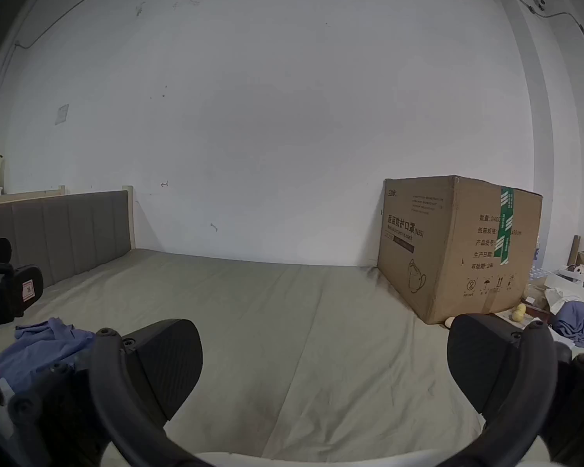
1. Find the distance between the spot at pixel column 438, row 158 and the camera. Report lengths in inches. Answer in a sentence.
The depth is 42.0 in.
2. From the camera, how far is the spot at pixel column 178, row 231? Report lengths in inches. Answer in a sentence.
It's roughly 48.4 in from the lens.
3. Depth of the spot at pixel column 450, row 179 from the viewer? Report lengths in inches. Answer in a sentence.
The depth is 21.3 in.
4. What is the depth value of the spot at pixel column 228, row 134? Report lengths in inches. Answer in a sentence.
It's 43.5 in away.
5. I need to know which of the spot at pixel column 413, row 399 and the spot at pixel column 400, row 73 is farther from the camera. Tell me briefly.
The spot at pixel column 400, row 73, by depth.
